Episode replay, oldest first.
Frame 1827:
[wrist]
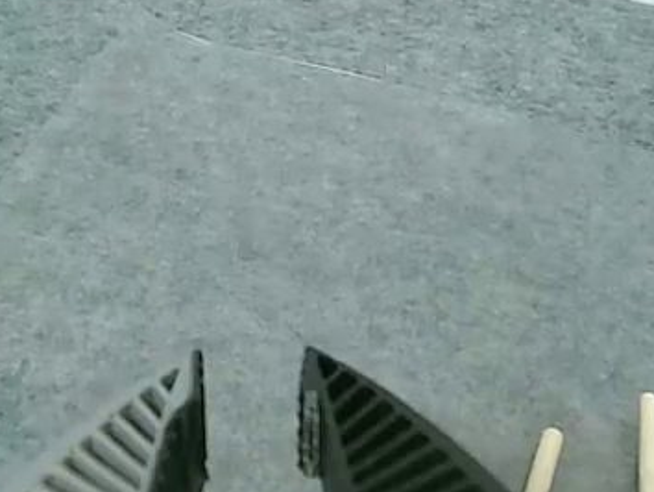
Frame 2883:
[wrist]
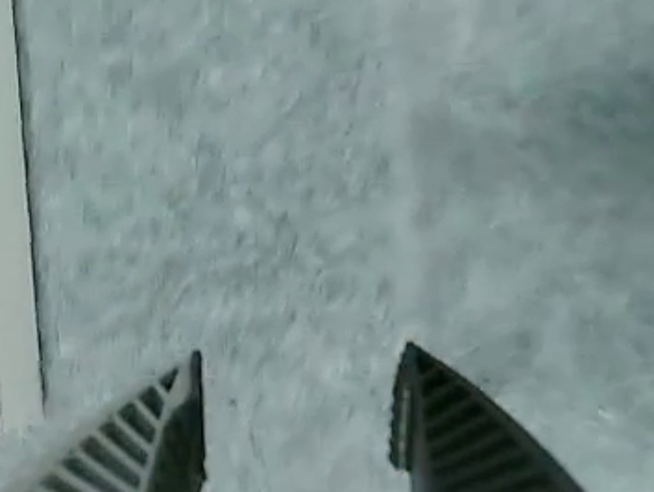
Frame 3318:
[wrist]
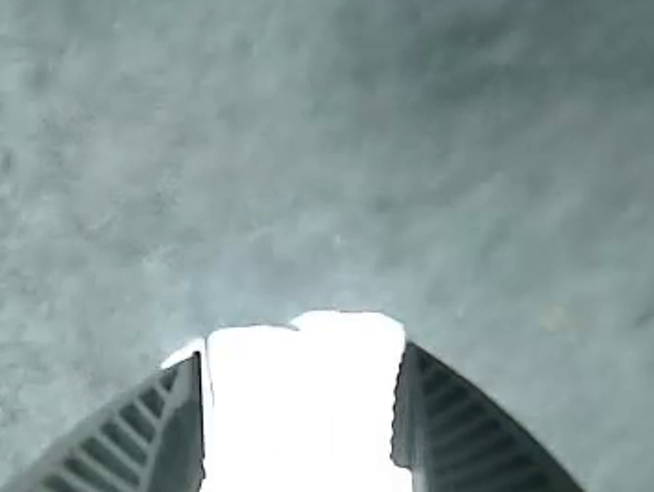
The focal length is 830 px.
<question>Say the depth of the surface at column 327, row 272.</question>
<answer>0.198 meters.</answer>
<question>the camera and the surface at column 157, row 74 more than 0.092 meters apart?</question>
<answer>Yes.</answer>
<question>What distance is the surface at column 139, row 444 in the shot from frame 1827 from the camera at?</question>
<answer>0.105 meters.</answer>
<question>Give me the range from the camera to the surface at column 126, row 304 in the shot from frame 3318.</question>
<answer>0.207 meters.</answer>
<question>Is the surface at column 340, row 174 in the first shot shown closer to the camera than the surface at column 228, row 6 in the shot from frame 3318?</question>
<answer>No.</answer>
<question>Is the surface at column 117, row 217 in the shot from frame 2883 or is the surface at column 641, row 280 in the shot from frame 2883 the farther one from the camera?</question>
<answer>The surface at column 117, row 217 in the shot from frame 2883.</answer>
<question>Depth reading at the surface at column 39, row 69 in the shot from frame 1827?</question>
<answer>0.318 meters.</answer>
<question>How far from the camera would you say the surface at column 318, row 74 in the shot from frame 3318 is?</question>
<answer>0.189 meters.</answer>
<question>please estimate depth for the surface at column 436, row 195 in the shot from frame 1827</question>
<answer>0.298 meters.</answer>
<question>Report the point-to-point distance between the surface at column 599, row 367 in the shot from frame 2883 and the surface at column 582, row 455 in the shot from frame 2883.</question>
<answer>0.022 meters.</answer>
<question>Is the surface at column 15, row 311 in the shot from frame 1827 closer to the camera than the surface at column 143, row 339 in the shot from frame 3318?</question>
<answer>No.</answer>
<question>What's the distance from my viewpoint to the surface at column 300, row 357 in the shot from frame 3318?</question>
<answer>0.203 meters.</answer>
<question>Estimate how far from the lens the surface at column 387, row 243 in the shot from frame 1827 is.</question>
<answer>0.280 meters.</answer>
